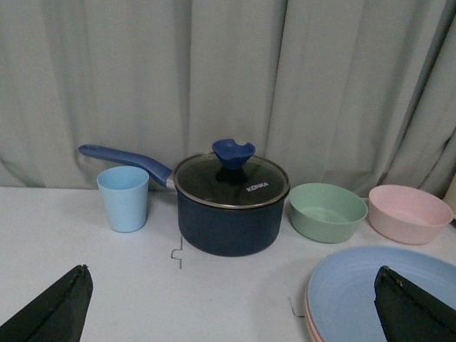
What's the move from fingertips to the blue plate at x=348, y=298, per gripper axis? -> Right: 17.8 centimeters, down: 24.9 centimeters and forward: 22.3 centimeters
